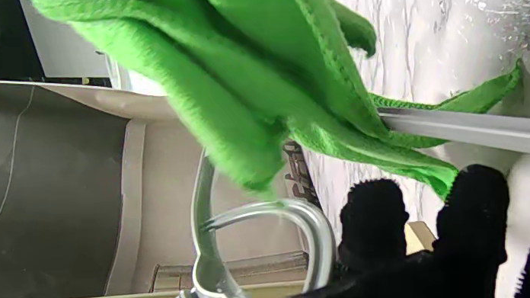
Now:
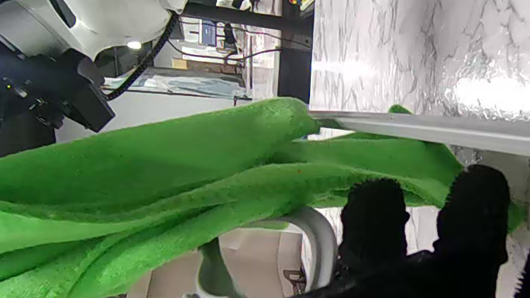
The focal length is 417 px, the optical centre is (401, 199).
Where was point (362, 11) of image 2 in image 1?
out of view
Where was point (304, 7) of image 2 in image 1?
out of view
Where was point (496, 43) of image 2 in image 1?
out of view
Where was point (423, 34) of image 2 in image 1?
out of view
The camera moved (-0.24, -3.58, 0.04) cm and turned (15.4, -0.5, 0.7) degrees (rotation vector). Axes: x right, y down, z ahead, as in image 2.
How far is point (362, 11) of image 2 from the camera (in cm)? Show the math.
In image 1: out of view, so can't triangulate
Depth by eye ≈ 52.2 cm
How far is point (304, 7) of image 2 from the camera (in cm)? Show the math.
In image 1: out of view, so can't triangulate
Depth by eye ≈ 124.5 cm
